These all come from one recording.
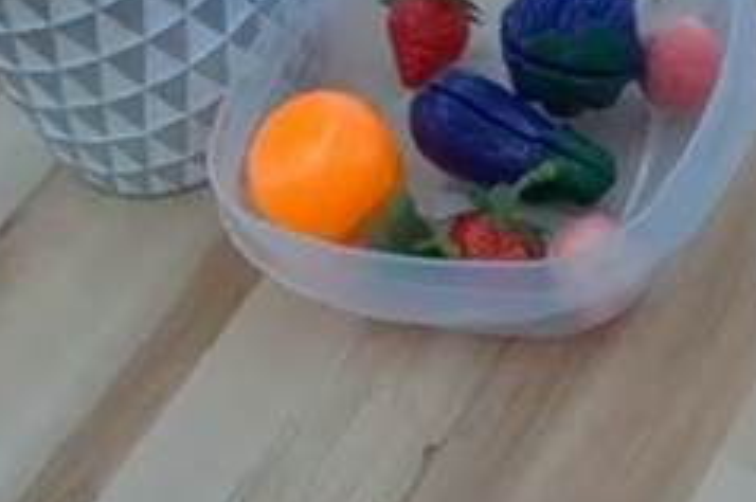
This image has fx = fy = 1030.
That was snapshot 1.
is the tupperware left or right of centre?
right
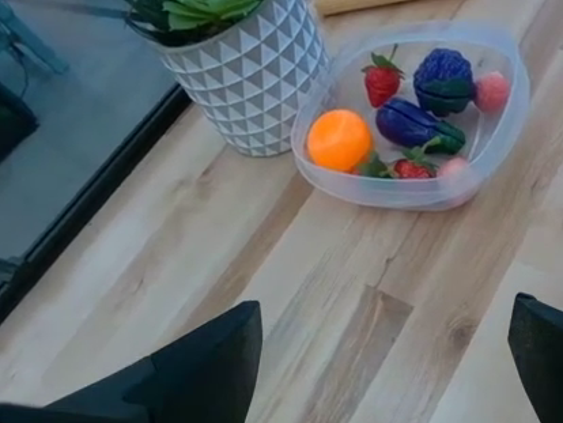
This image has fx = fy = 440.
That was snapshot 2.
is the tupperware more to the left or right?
right
